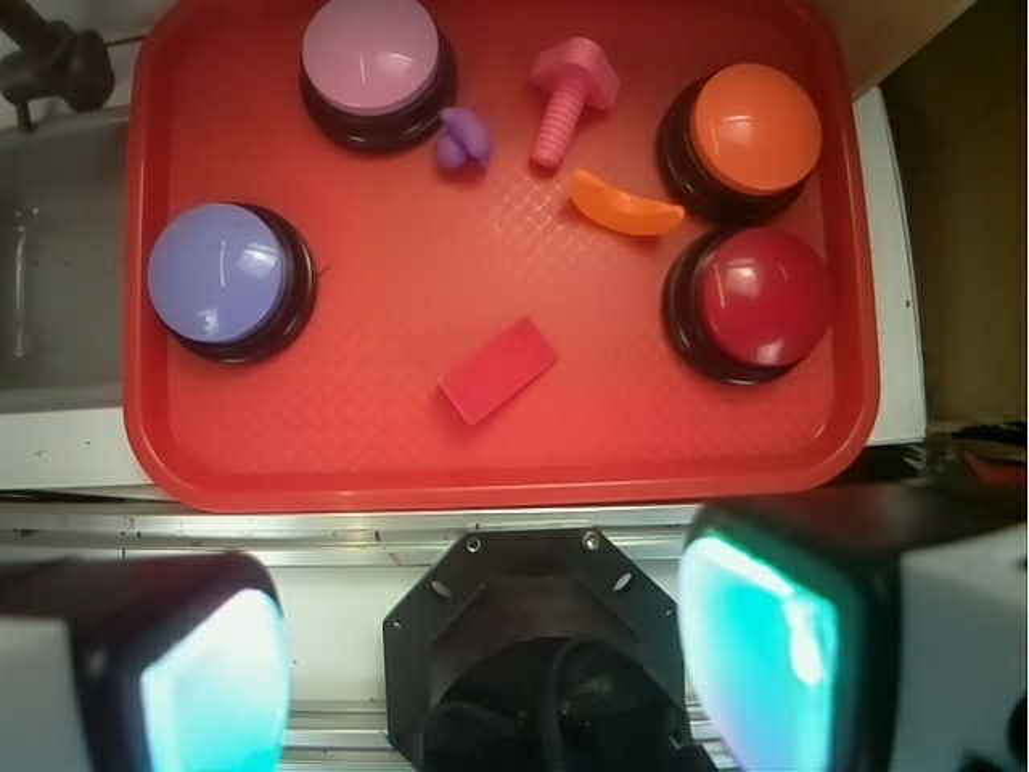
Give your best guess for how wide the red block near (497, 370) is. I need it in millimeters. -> 30
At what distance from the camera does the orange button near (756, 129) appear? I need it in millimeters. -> 260
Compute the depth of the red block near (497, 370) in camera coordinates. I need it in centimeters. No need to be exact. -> 28
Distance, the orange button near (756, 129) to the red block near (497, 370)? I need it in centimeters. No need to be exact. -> 18
